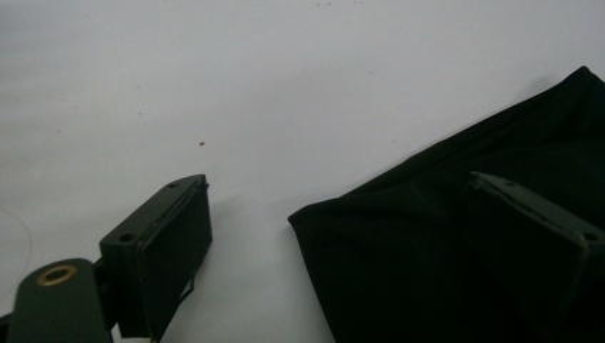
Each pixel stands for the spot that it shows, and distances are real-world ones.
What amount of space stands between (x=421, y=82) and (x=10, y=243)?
166 mm

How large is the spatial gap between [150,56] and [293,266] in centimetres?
11.3

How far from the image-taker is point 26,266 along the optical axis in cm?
9.3

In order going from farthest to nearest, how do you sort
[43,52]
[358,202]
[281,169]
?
[43,52] → [281,169] → [358,202]

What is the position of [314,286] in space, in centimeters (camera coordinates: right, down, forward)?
(0.3, 3.3, 9.0)

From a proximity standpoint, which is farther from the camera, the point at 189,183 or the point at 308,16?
the point at 308,16

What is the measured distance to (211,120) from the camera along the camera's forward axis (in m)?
0.124

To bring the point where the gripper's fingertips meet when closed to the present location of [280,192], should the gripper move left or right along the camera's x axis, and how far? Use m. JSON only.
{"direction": "left", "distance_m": 0.018}

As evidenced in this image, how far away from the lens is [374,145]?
0.405 feet

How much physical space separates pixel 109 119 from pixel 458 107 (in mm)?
146

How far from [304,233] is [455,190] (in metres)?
0.049

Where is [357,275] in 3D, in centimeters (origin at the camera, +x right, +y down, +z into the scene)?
(1.5, 2.8, 8.4)

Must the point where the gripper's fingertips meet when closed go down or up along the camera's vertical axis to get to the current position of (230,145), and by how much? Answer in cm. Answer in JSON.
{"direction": "up", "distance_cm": 1.8}

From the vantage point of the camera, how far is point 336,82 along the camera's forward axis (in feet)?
0.456

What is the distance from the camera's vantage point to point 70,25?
0.478 feet

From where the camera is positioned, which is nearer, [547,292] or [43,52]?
[547,292]

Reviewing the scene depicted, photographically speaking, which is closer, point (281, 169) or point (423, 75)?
point (281, 169)

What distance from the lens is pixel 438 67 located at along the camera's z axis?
14.8 centimetres

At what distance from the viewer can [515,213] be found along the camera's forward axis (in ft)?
0.243

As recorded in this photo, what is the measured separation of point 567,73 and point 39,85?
242 millimetres

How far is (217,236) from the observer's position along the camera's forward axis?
0.333ft

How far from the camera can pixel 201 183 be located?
8.5cm

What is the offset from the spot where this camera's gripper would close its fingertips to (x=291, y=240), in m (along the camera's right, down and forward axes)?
(-0.013, 0.015, -0.013)

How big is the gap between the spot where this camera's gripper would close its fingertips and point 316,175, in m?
0.008

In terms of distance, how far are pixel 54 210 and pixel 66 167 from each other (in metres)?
0.016

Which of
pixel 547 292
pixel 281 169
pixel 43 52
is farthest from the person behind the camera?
pixel 43 52

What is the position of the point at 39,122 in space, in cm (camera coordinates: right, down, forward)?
(-10.1, -1.9, 11.8)
